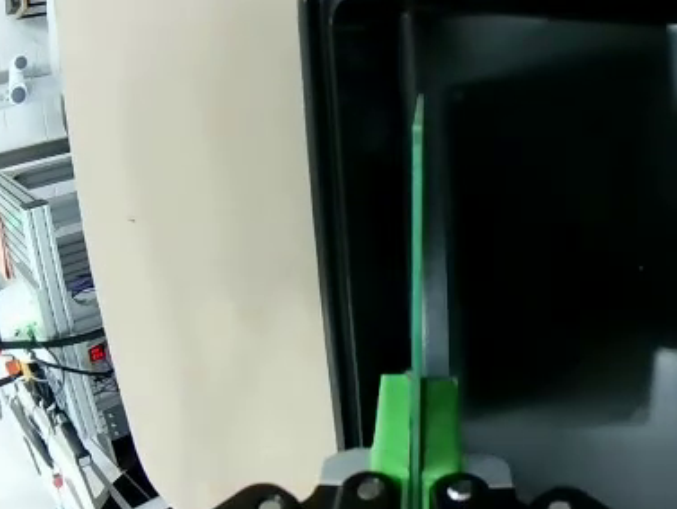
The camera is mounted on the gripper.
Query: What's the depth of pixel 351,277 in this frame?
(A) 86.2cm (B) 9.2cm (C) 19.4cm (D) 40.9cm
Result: C
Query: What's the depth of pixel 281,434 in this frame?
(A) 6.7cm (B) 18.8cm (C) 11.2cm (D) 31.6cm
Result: D
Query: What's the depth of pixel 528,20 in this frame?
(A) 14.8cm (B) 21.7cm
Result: A
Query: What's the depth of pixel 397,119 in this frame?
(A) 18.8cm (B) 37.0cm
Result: A
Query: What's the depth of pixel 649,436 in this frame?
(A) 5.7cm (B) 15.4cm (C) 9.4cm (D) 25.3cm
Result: B
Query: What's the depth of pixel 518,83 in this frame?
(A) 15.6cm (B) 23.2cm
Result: A
